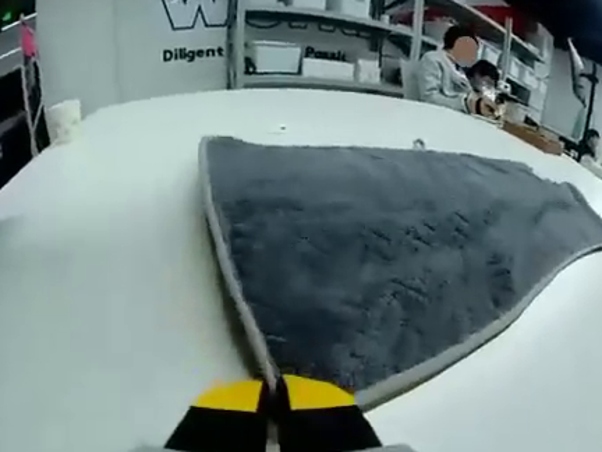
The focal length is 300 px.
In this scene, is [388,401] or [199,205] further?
[199,205]

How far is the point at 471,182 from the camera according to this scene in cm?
35.2

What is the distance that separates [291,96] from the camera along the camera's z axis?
2.747ft

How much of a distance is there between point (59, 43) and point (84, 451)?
2.748 meters

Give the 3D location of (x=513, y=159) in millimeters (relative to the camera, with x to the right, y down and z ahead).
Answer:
(543, -177, 592)

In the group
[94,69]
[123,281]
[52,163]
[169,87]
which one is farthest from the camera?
[169,87]

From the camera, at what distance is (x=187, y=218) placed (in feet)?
0.776

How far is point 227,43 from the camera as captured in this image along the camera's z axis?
219.1cm

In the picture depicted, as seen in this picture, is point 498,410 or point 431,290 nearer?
point 498,410

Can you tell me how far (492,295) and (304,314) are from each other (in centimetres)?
14.4

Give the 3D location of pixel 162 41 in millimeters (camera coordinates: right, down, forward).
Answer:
(-1121, -1615, 1949)

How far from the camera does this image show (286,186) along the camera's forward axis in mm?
269

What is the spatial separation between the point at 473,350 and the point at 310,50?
114.97 inches

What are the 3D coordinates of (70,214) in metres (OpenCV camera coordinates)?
(-0.231, -0.017, 0.231)

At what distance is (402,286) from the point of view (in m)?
0.177

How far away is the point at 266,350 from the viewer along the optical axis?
4.72 inches

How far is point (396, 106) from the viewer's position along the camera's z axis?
0.906 metres

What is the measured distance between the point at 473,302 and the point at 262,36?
2.764 m

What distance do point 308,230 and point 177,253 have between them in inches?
3.77

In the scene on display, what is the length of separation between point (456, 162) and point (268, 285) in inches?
15.31

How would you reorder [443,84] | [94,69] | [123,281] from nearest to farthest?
[123,281] → [443,84] → [94,69]

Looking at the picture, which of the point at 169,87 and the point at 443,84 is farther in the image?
the point at 169,87

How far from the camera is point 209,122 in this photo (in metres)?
0.524
